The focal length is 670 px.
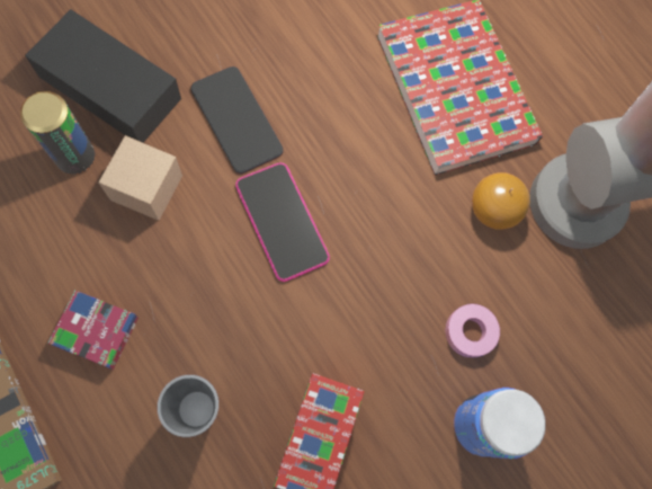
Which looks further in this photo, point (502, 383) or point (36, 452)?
point (502, 383)

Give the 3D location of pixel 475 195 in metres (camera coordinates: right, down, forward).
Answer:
(0.201, -0.066, 0.887)

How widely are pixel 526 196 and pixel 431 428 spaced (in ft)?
1.066

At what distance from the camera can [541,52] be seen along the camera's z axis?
101.1 cm

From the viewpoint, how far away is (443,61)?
37.92 inches

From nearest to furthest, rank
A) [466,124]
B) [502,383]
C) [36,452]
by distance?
[36,452] → [502,383] → [466,124]

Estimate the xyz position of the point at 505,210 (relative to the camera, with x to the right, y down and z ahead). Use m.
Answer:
(0.233, -0.045, 0.862)

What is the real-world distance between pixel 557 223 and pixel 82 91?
2.150 ft

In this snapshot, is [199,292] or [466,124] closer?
[199,292]

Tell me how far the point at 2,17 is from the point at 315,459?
29.83 inches

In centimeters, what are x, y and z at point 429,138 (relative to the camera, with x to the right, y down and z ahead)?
(14.5, -14.9, 92.6)

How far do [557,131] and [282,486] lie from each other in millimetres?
629

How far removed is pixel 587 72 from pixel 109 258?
0.748 m

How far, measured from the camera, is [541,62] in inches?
39.59

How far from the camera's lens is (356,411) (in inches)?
30.30

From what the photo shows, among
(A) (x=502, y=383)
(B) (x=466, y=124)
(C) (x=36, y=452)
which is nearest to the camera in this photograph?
(C) (x=36, y=452)

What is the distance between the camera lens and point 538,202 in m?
0.904

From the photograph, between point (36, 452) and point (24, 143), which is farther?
point (24, 143)

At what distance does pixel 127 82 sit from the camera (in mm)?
885

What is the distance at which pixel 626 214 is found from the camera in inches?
35.60

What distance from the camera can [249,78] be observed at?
3.161 feet

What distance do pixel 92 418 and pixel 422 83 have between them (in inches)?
24.64

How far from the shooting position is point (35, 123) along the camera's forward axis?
0.777 m
